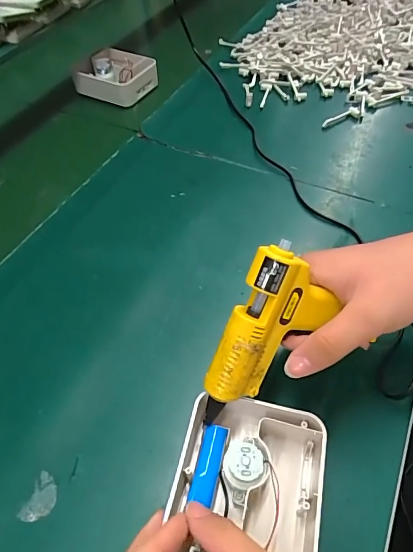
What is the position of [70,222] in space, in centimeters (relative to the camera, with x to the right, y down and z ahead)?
(-16.6, -6.5, 48.4)

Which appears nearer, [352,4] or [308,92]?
[308,92]

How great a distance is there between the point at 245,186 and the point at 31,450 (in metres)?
0.379

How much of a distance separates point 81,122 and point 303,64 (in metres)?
0.383

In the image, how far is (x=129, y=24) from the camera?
100.5cm

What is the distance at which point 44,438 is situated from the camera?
0.362 metres

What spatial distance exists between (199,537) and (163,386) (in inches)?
6.29

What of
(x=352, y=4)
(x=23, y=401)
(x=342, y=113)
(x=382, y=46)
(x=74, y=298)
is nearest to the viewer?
(x=23, y=401)

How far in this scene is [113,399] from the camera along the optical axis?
385mm

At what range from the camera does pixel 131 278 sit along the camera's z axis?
0.434 meters

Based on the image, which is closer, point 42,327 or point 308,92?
point 42,327

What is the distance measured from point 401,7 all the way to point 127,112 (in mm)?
607

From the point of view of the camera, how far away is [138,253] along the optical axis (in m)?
0.458

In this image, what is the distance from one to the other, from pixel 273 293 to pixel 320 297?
0.147 feet

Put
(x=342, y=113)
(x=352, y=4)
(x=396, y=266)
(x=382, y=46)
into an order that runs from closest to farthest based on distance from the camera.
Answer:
(x=396, y=266), (x=342, y=113), (x=382, y=46), (x=352, y=4)

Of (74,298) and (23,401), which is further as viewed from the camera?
(74,298)

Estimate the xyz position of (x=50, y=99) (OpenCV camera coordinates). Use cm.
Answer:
(-27.4, -31.0, 69.1)

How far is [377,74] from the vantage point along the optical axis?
66.3 centimetres

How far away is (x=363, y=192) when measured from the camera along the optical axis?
1.663ft

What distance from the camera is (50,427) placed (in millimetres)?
368

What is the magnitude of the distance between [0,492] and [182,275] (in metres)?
0.254

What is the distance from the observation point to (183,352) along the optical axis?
0.399m

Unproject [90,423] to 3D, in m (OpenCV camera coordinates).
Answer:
(-0.110, 0.139, 0.375)
